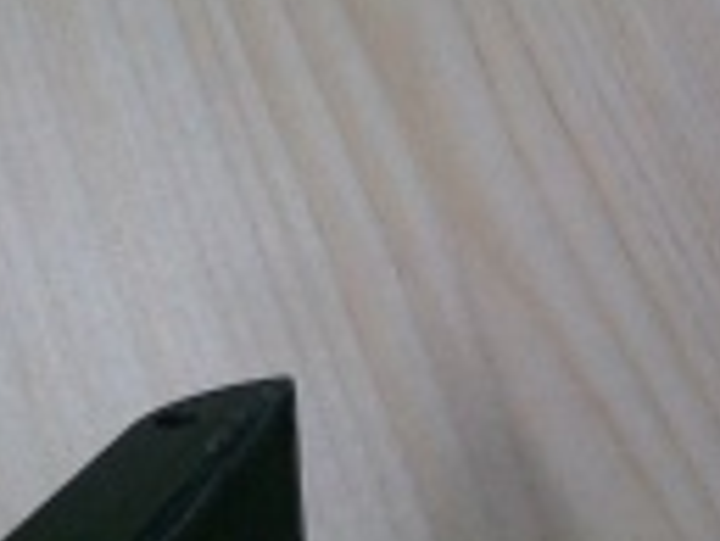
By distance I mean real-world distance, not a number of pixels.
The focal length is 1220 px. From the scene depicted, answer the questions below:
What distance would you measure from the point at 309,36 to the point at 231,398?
0.071 metres

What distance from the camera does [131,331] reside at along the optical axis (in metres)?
0.147

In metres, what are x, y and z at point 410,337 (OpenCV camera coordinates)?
(0.006, 0.007, 0.137)

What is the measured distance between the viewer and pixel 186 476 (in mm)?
82

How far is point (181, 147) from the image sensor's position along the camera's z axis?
0.153m

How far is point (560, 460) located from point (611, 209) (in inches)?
1.15

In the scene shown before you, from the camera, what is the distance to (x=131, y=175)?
0.154 metres

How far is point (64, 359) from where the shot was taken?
14.8 centimetres

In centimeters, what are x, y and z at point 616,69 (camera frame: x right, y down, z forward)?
(3.0, -2.4, 14.1)

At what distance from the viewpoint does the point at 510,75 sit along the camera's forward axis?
5.70 inches

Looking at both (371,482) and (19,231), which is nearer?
(371,482)

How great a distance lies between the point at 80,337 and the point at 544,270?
54 mm

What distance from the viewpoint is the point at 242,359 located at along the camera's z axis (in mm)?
142

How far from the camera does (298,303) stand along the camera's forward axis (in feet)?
0.467

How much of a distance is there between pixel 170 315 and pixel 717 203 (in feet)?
0.208

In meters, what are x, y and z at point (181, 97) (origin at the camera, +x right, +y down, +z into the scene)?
(-0.020, -0.020, 0.155)

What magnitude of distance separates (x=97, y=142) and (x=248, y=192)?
20mm

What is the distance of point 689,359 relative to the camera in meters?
0.128

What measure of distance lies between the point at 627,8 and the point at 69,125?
0.224ft
